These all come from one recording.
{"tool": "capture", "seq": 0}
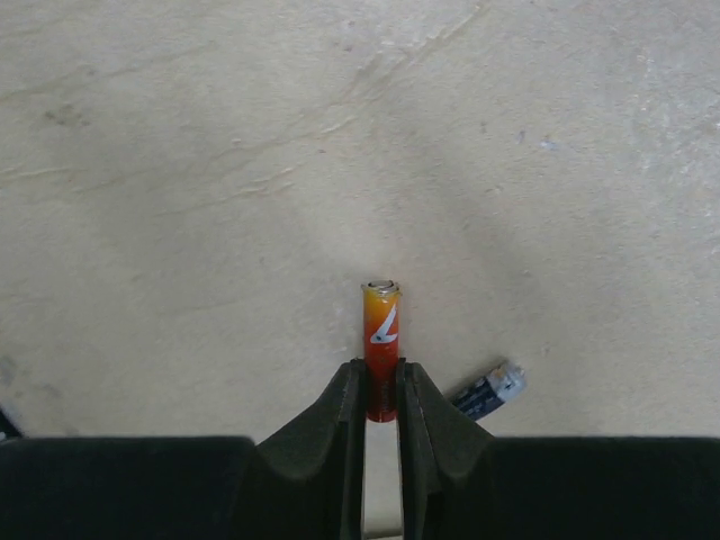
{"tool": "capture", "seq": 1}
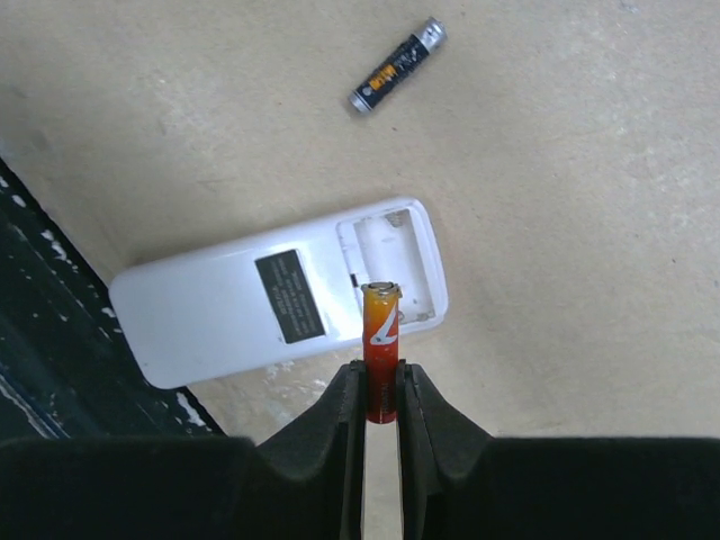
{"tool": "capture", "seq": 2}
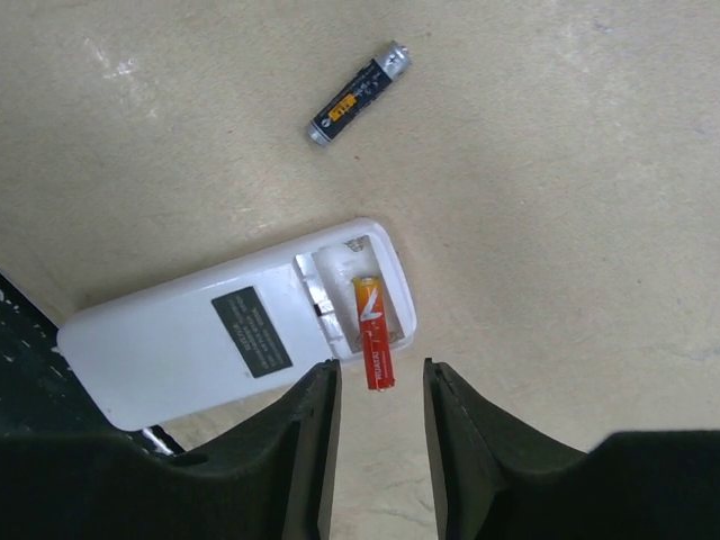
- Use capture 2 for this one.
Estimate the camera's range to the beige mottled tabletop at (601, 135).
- 17.6 centimeters
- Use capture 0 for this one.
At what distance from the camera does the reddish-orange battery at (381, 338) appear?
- 13.7 centimeters
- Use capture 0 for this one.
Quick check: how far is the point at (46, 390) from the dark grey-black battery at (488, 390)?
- 15.9 centimeters
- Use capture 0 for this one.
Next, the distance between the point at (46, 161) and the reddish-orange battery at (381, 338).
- 12.2 centimeters
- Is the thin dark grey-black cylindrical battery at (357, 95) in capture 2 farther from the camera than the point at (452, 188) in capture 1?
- No
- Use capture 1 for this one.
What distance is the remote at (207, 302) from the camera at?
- 19.8 centimeters
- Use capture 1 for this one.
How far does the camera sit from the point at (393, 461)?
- 6.8 centimeters
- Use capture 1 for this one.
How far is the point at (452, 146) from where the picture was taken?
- 19.1 centimeters
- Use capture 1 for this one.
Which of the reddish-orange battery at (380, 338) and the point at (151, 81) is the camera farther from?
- The point at (151, 81)
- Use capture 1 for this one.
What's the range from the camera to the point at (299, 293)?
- 19.4 centimeters
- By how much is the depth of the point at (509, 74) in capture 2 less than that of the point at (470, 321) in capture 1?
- 4.1 centimeters
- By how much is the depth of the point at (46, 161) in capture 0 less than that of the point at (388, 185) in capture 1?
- 3.5 centimeters
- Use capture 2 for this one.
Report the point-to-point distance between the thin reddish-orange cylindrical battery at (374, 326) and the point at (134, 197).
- 10.1 centimeters
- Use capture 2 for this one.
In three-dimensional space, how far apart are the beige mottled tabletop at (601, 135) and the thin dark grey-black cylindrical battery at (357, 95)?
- 9.2 centimeters
